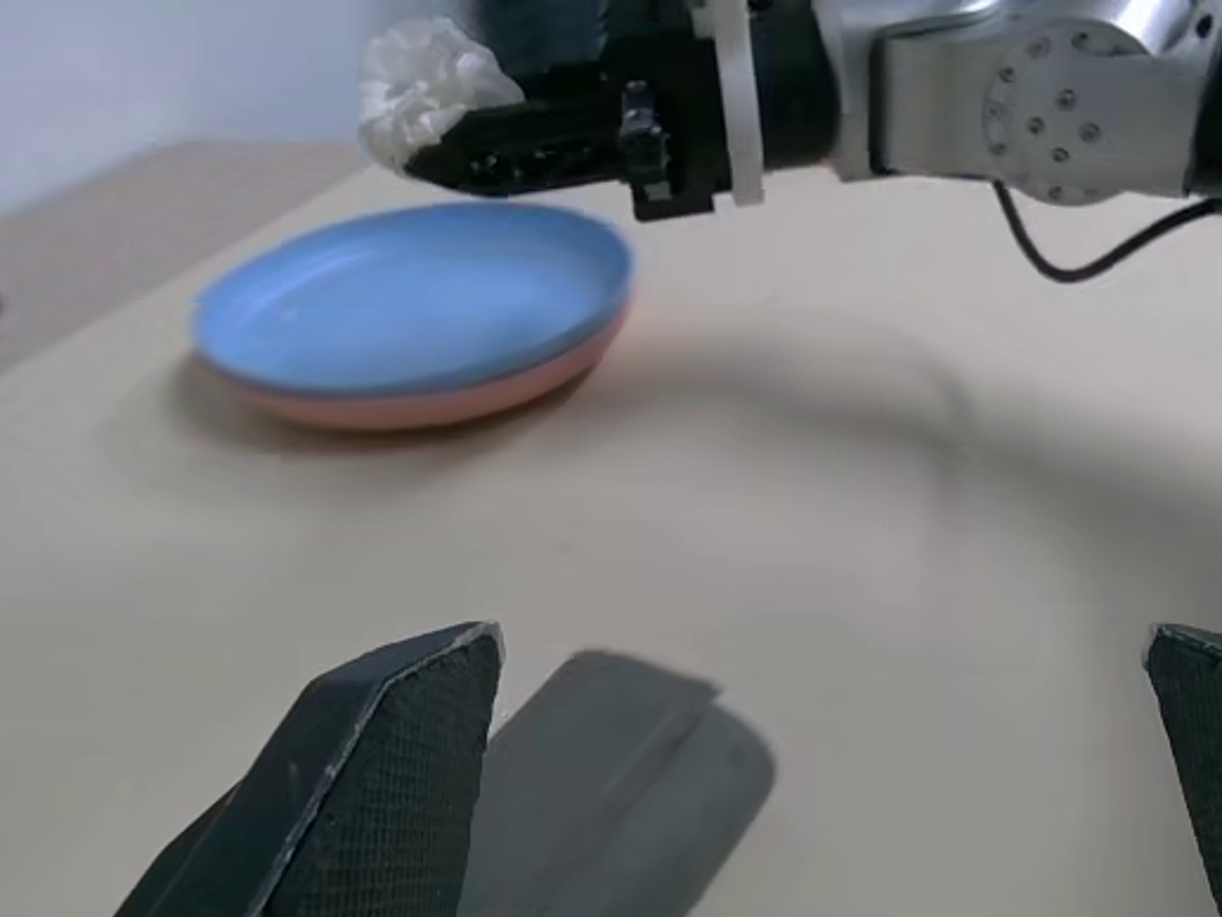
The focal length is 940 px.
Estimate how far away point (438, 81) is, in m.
0.295
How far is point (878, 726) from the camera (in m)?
0.251
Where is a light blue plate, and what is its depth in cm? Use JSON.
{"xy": [528, 270], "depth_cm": 48.1}
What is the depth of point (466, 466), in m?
0.360
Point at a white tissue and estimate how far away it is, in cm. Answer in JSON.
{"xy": [429, 72], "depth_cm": 29.5}
